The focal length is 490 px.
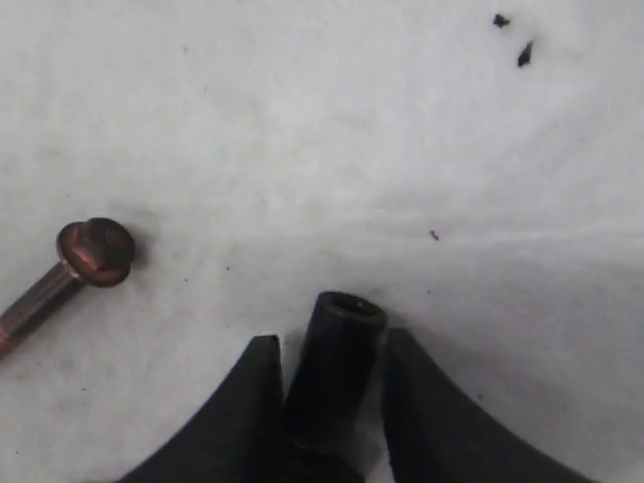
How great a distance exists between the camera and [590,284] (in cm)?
11.3

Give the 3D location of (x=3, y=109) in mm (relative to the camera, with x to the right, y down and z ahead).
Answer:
(-90, -31, 139)

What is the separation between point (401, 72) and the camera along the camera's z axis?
0.387 ft

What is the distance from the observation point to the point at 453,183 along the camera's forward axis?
117 millimetres

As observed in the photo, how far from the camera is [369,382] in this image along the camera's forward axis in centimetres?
12.2

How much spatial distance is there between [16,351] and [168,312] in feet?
0.163

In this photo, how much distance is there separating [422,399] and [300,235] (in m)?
0.054

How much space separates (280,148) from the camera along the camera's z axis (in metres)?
0.125

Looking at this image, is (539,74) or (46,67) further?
(46,67)

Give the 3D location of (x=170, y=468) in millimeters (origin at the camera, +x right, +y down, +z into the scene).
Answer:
(-21, 35, 70)

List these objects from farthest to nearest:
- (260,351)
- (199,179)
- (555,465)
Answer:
(199,179), (260,351), (555,465)

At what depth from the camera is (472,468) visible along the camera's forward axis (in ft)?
0.215

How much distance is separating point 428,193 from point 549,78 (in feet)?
0.121

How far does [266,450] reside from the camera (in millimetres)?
95

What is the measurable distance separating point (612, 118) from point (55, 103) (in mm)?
140

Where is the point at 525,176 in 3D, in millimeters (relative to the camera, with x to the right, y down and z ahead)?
(47, -10, 114)

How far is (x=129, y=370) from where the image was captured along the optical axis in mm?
138

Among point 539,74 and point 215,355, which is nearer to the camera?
point 539,74

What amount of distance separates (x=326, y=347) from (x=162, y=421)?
58 mm

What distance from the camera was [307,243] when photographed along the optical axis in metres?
0.125

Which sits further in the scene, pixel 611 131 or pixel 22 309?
pixel 22 309

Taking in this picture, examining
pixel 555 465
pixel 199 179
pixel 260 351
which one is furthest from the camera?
pixel 199 179

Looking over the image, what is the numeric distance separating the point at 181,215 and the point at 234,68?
0.041 metres
